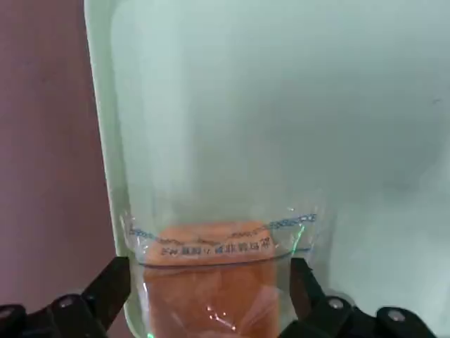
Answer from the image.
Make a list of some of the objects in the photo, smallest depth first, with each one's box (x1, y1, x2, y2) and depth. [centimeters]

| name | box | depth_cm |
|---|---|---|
| orange packaged sponge | [143, 222, 278, 338] | 16.2 |
| light green plastic tray | [85, 0, 450, 337] | 16.8 |

